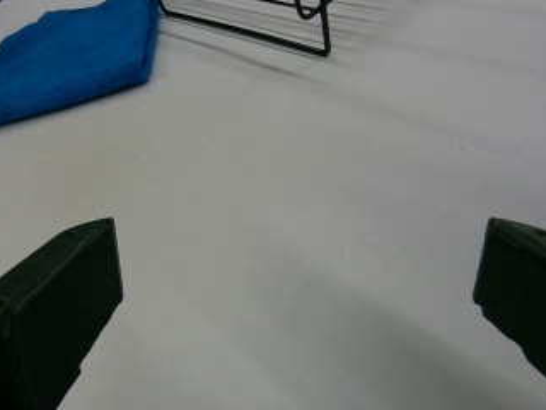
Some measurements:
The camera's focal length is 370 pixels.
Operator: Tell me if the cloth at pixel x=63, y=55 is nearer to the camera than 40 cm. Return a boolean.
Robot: true
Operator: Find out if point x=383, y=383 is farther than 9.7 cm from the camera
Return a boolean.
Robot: true
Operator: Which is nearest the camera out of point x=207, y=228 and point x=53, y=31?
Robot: point x=207, y=228
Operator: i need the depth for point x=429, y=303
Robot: 14.0 cm
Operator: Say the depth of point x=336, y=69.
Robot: 24.3 cm
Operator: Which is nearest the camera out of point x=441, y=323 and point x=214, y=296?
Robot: point x=441, y=323
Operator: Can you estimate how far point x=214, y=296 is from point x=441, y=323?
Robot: 8.9 cm
